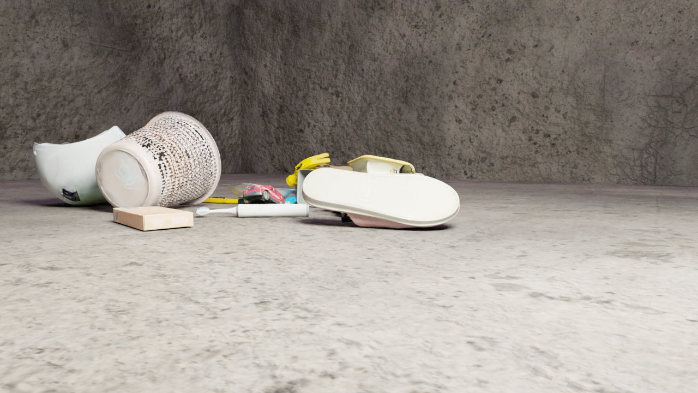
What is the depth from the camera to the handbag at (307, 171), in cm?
162.3
